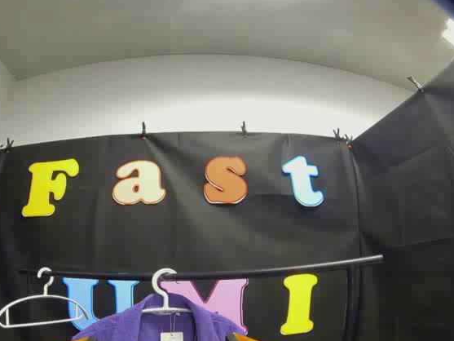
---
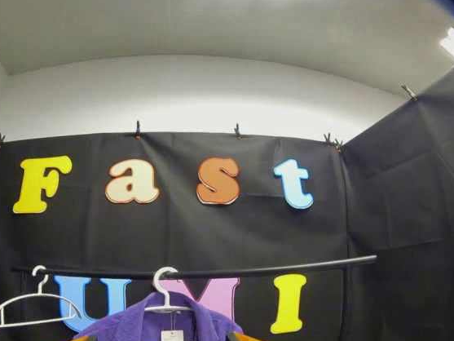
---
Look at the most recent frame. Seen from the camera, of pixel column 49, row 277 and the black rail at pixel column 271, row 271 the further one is pixel column 49, row 277.
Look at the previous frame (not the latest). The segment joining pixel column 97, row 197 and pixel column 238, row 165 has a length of 626 mm.
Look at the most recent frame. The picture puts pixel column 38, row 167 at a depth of 936 mm.
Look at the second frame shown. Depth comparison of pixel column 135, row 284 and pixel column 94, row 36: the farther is pixel column 94, row 36.
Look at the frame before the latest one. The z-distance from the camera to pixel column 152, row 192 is 1021 mm.
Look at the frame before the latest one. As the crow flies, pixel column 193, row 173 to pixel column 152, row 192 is 200 mm.
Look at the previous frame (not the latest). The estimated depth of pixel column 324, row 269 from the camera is 395 mm.
